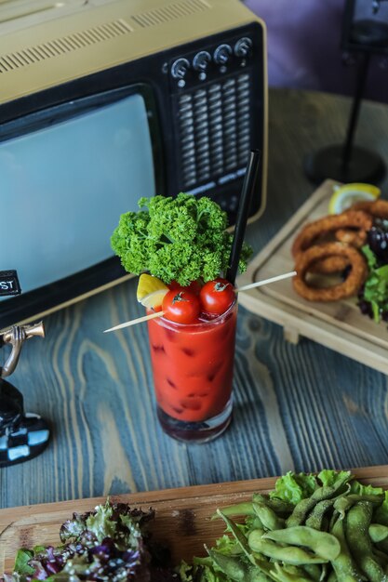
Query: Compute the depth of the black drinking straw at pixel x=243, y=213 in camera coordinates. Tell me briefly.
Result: Approximately 91 centimetres.
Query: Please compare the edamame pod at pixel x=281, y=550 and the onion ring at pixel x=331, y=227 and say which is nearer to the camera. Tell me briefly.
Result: Looks like the edamame pod.
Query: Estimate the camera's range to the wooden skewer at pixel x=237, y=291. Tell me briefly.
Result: Depth: 95 centimetres.
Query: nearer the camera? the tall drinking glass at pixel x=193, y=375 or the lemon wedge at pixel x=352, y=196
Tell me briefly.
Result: The tall drinking glass is the nearer one.
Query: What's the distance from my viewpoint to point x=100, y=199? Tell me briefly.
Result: Maybe 105 centimetres.
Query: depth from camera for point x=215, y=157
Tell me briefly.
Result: Roughly 110 centimetres from the viewpoint.
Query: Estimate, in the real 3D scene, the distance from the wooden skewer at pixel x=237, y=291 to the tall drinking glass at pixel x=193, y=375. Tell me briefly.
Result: About 9 centimetres apart.
